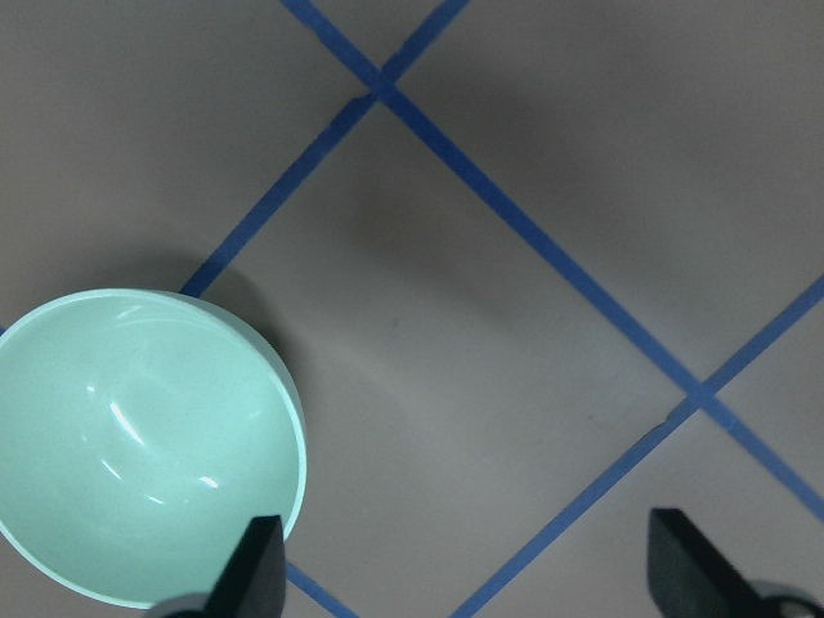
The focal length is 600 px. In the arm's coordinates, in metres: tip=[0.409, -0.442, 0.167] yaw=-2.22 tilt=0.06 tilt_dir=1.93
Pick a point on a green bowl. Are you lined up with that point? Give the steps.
Green bowl: at (152, 417)
Spot straight below the gripper: (450, 370)
Offset right in the image ≈ -0.157 m
Offset up in the image ≈ -0.020 m
Image right, in the arm's axes = (cos(yaw), sin(yaw)) = (cos(-2.22), sin(-2.22)) = (-0.605, -0.797)
Image up, in the arm's axes = (-sin(yaw), cos(yaw)) = (0.797, -0.605)
Move = offset right × image right + offset up × image up = -0.157 × (-0.605, -0.797) + (-0.020) × (0.797, -0.605) = (0.079, 0.137) m
Target = tip + move = (0.409, -0.442) + (0.079, 0.137) = (0.488, -0.305) m
Distance to move = √(0.079² + 0.137²) = 0.158 m
Lined up (within 0.02 m)? 0.158 ≥ 0.02, so no
